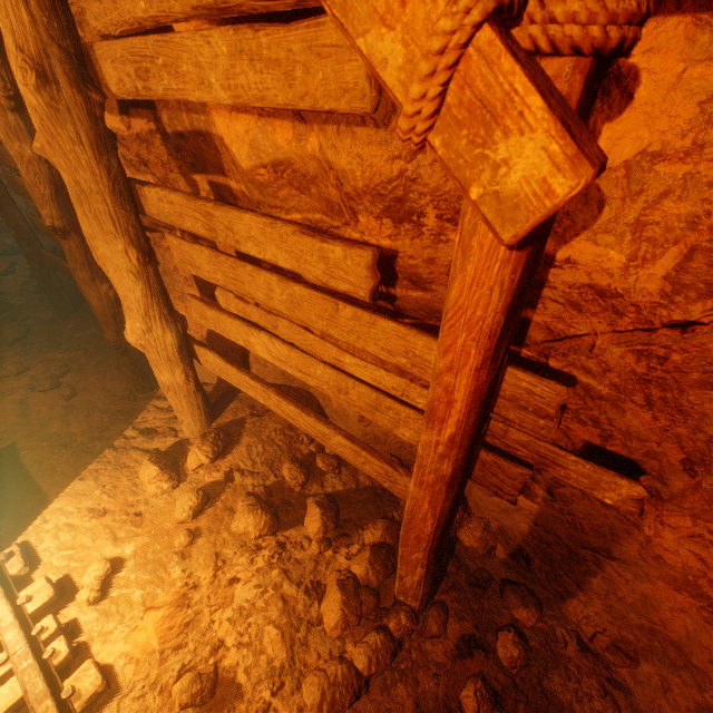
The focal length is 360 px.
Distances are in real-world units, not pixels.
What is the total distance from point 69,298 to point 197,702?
5781 mm

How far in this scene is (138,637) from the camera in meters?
2.39

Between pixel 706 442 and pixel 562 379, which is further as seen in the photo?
pixel 562 379

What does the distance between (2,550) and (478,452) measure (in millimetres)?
3667

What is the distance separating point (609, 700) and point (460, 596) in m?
0.91

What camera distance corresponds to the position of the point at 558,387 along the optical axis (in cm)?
126

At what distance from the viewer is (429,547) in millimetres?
1882

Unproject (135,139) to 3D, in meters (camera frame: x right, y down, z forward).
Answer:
(-1.71, -1.67, 2.75)

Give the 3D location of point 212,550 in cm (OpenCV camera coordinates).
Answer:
(-114, 153, 281)

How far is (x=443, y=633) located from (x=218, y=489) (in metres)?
2.12

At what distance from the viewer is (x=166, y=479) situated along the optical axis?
3.22 metres

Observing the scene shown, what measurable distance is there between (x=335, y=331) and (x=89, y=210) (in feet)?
6.14

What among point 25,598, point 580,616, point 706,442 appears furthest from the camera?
point 25,598

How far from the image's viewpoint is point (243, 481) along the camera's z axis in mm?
3289

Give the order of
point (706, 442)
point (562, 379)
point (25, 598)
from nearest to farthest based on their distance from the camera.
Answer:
point (706, 442), point (562, 379), point (25, 598)

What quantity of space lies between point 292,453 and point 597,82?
133 inches

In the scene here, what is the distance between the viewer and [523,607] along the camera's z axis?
2.37 meters

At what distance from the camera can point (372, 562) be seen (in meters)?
2.52

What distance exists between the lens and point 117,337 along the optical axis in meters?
3.75

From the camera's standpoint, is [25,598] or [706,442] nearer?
[706,442]

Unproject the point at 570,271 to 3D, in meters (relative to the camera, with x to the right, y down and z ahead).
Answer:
(0.90, -0.36, 1.50)

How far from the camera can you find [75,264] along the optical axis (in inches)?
130

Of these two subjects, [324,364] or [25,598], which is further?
[25,598]
